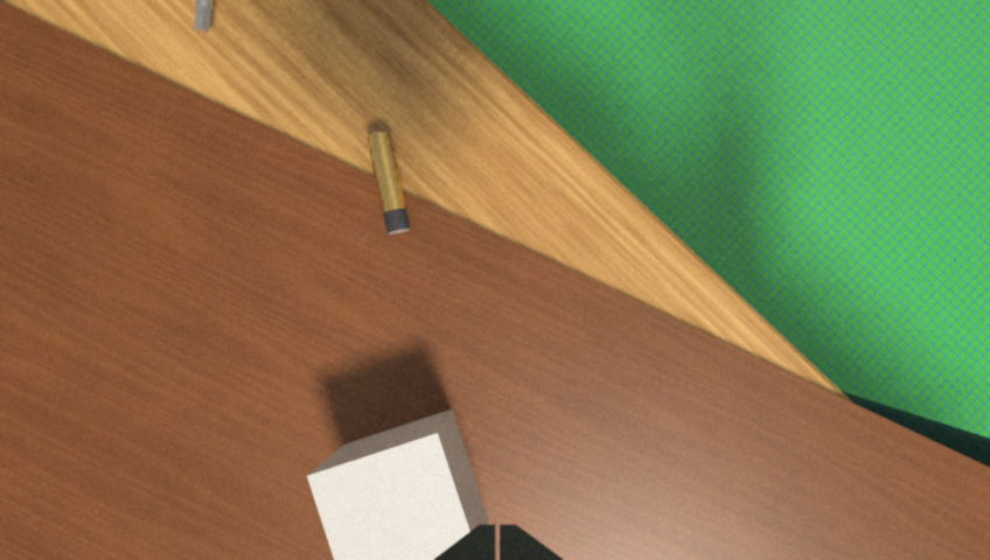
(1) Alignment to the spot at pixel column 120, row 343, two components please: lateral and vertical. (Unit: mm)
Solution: Move the gripper 171 millimetres to the left and 25 millimetres up.
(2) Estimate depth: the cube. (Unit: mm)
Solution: About 256 millimetres from the camera.
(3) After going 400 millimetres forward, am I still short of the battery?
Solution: No.
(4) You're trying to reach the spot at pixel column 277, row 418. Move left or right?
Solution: Left!
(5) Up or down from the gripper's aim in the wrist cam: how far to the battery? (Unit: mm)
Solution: Jog 96 millimetres up.
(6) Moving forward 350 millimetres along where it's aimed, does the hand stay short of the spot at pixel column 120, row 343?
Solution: No.
